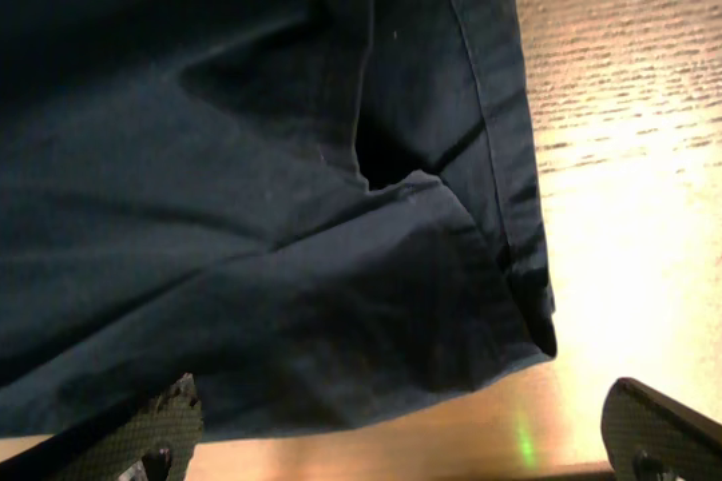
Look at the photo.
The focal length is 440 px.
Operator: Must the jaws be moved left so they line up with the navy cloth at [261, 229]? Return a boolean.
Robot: True
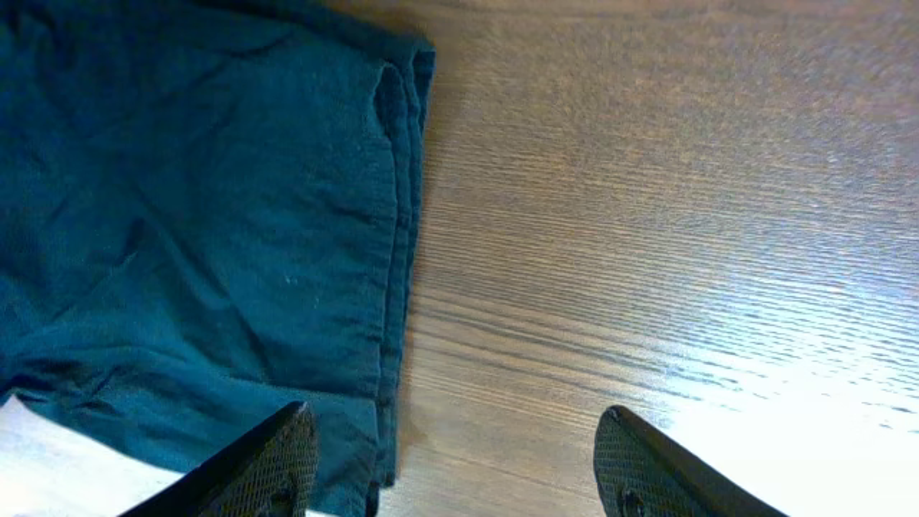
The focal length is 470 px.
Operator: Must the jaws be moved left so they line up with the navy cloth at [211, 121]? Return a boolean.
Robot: True
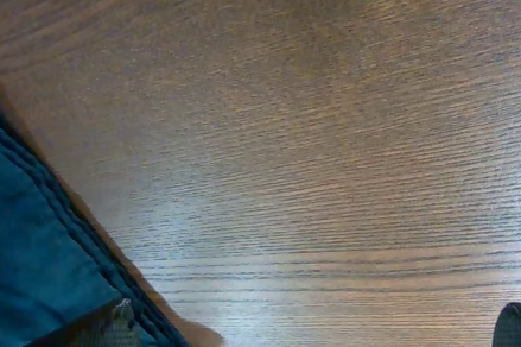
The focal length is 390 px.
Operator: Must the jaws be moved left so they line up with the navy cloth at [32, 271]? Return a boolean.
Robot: True
